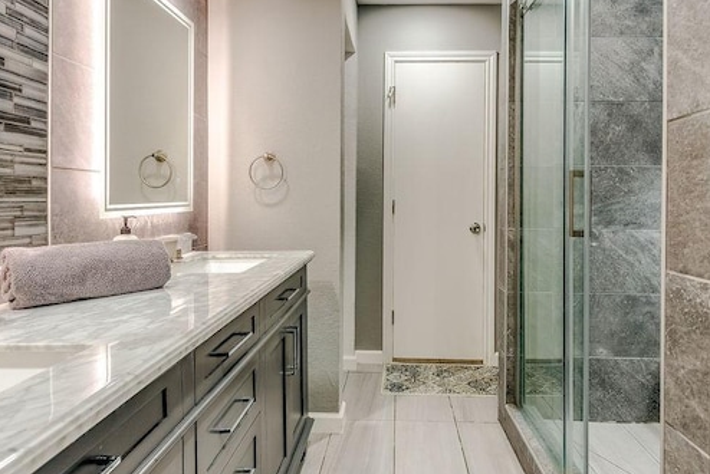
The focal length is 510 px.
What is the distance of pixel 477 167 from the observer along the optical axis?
3450 mm

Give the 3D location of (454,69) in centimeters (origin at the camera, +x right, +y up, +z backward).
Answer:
(69, 115, -342)

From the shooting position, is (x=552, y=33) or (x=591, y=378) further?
(x=591, y=378)

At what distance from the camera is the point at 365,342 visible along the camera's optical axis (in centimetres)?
360

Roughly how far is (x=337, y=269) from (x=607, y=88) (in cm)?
156

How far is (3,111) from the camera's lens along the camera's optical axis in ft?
4.15

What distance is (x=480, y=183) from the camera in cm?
346

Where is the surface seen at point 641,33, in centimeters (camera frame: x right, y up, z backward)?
(136, 97, -232)

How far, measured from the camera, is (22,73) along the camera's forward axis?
1315mm

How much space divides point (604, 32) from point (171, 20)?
197 centimetres

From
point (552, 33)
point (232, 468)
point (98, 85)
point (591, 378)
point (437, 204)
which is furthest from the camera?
point (437, 204)

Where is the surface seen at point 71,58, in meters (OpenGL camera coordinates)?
(-0.83, 0.52, -1.51)

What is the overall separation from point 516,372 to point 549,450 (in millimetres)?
501

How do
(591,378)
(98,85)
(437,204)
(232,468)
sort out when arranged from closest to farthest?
(232,468) → (98,85) → (591,378) → (437,204)

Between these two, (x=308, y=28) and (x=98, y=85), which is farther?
(x=308, y=28)

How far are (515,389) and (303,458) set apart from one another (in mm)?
1071

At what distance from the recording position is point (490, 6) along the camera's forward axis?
3.39 metres

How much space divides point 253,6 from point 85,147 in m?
1.30

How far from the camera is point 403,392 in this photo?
3.11 m

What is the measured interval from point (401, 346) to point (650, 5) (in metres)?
2.51

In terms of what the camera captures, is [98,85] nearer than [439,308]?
Yes

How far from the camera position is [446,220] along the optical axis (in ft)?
11.5

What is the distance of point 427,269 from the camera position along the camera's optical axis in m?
3.54
